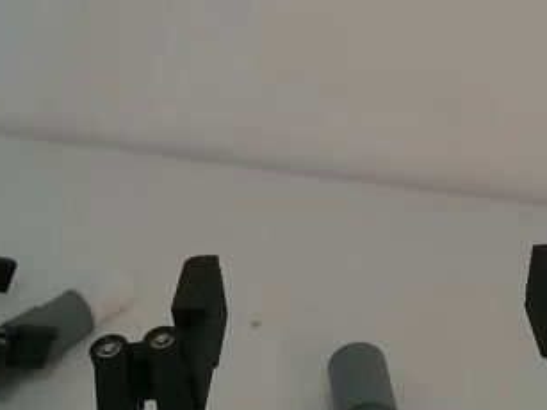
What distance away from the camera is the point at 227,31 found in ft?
1.447

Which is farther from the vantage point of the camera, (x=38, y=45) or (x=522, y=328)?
(x=38, y=45)

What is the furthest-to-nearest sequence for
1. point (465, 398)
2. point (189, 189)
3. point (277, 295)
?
point (189, 189) > point (277, 295) > point (465, 398)

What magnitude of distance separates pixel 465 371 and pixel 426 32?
197mm

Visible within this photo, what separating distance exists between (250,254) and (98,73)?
0.569 ft

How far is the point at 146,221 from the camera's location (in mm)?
439

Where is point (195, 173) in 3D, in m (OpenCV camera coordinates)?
(-0.052, -0.021, 0.484)

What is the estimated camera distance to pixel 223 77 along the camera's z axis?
46.1cm

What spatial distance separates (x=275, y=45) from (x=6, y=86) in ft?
0.665

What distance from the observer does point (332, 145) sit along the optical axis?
469 millimetres

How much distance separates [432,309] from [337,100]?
0.153 meters

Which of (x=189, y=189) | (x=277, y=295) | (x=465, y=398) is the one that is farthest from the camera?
(x=189, y=189)

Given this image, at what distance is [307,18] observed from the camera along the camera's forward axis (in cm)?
42.1

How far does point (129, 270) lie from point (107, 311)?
3.8 centimetres

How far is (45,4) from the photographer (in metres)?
0.465

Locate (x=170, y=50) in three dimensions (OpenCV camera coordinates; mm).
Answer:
(-66, -100, 460)

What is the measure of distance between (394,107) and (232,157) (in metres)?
0.123

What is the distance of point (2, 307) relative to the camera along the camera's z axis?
0.380 metres

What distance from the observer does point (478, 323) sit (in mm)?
360

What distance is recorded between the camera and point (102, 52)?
18.71 inches

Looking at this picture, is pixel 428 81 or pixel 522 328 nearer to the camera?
pixel 522 328

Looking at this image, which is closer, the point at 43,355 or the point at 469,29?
the point at 43,355

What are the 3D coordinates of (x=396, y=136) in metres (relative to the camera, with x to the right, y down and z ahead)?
(0.080, -0.045, 0.452)
